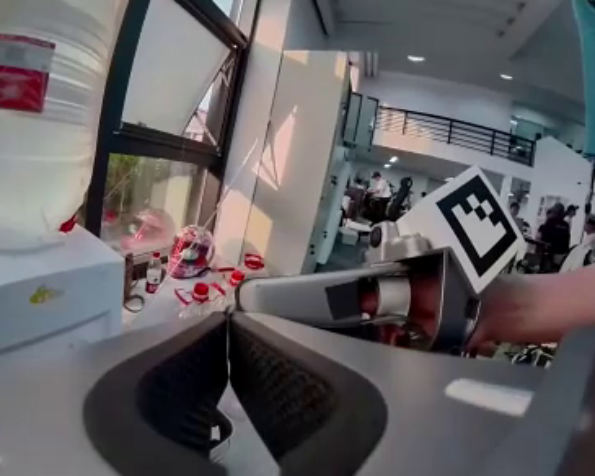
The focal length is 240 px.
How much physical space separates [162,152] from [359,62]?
238.41 inches

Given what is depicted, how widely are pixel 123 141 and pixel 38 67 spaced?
732 millimetres

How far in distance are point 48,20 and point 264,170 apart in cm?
132.9

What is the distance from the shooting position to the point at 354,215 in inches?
182.16

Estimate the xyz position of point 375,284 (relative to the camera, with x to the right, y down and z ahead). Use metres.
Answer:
(0.047, 0.028, 0.153)

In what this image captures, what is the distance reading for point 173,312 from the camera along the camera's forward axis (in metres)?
0.926

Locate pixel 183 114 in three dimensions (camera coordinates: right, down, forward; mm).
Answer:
(-635, -709, 1190)

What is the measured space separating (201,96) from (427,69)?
20.207 feet

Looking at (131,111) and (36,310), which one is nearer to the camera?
(36,310)

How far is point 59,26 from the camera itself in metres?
0.139

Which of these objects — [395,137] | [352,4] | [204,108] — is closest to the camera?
[204,108]

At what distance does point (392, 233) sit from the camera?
0.643 feet

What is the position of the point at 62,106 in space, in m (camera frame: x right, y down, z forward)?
(-0.298, -0.166, 0.195)

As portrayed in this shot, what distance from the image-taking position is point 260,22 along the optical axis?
4.080 ft

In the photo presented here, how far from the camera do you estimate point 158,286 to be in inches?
38.20

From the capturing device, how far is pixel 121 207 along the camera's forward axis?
3.936 ft

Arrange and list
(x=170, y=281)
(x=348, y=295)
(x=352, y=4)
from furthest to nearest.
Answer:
(x=352, y=4)
(x=170, y=281)
(x=348, y=295)

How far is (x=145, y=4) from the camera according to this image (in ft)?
1.821

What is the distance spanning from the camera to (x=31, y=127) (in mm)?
165

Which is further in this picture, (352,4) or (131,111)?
(352,4)

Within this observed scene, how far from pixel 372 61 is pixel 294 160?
5708mm

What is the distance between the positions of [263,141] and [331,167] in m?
0.439

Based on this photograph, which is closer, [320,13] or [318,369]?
[318,369]
